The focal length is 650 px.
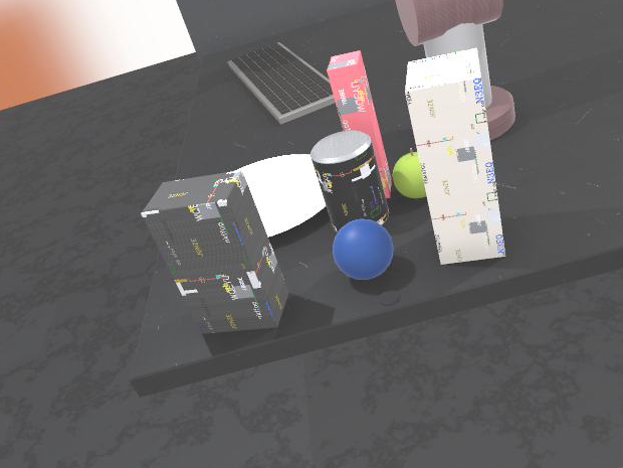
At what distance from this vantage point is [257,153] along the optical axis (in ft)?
3.557

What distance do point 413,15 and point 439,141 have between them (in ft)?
0.904

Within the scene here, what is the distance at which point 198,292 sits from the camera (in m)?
0.690

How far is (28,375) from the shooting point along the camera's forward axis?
7.497 ft

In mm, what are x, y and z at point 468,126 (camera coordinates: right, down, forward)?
(148, -101, 612)

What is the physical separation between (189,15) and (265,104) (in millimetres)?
512

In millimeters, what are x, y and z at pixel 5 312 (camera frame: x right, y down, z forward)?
(-1233, 317, 2684)

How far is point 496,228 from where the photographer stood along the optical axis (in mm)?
672

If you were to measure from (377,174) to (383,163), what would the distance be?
66 millimetres

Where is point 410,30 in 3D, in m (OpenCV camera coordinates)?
(0.132, -0.270, 0.871)

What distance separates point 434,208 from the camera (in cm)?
67.0

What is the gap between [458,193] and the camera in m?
0.655

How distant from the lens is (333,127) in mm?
1088

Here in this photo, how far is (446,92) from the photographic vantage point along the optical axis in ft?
1.957

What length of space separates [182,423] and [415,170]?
4.427 ft

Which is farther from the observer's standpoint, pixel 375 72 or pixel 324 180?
pixel 375 72

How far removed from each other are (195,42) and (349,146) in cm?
100.3

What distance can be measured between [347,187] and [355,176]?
0.054ft

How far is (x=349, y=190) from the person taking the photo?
76.3cm
